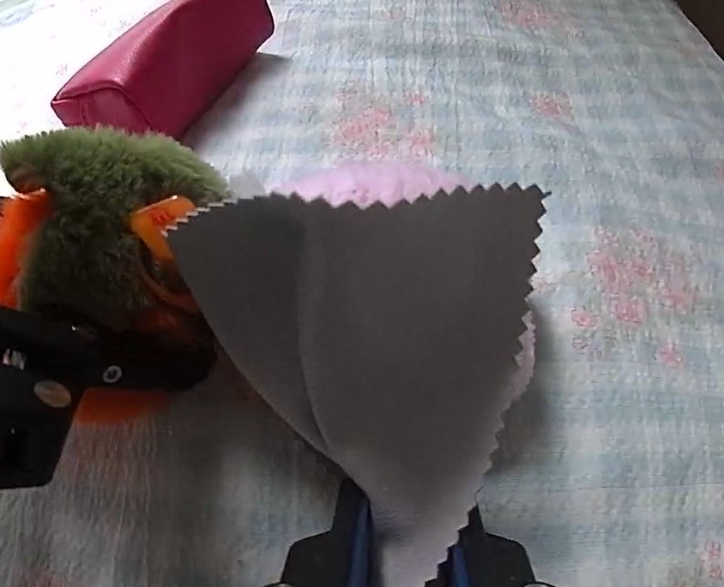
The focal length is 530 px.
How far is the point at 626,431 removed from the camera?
12.6 centimetres

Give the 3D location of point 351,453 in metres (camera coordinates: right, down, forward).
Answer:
(-0.002, 0.032, 0.101)

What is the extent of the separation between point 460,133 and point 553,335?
9.6 centimetres

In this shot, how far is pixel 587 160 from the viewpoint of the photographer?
0.189 meters

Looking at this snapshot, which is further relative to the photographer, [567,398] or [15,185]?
[567,398]

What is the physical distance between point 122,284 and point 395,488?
0.247 feet

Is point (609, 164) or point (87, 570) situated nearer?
point (87, 570)

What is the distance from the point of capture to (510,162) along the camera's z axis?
0.622 ft

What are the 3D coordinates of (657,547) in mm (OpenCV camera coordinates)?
(75, 63, 106)

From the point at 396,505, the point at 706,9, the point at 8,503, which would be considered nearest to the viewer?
the point at 396,505

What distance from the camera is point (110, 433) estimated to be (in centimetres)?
13.9

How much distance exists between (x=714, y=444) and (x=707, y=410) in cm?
1.1

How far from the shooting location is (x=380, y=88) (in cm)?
22.2

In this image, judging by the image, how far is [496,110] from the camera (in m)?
0.209

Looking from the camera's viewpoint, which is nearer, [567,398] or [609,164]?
[567,398]

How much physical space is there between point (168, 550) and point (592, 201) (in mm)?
177

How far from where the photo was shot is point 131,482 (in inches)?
5.13

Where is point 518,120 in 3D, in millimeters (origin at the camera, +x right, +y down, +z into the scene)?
(63, -74, 205)

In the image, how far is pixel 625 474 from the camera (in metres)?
0.119

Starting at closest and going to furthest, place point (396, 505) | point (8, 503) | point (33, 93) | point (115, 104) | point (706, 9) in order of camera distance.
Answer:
point (396, 505), point (8, 503), point (115, 104), point (33, 93), point (706, 9)

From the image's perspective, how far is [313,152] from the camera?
0.201 m

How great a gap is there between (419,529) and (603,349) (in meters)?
0.082

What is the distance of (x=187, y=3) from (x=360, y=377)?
20.0 cm
